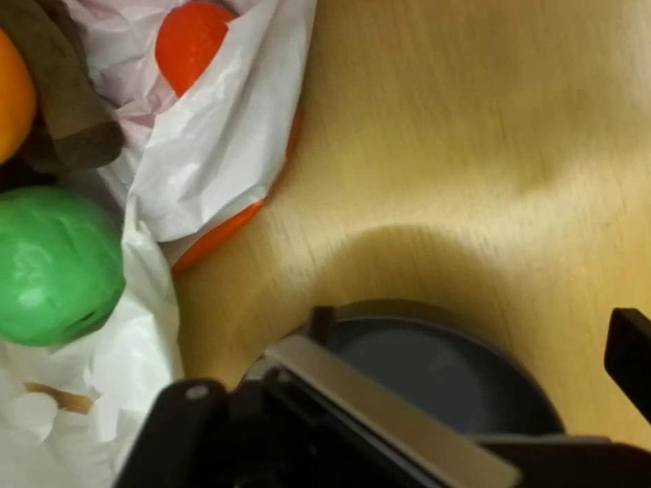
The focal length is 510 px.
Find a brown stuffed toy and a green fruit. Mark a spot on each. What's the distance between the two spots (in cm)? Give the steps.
Brown stuffed toy: pixel (80, 132), depth ≈ 24.1 cm
Green fruit: pixel (35, 268), depth ≈ 23.4 cm
Difference in the image plane ≈ 6.6 cm
Depth difference = 24.1 - 23.4 = 0.7 cm
Straight-line distance = √(difference in the image plane² + depth difference²) = √(6.6² + 0.7²) = 6.6 cm
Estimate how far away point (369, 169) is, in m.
0.271
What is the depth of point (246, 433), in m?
0.108
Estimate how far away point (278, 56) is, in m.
0.231
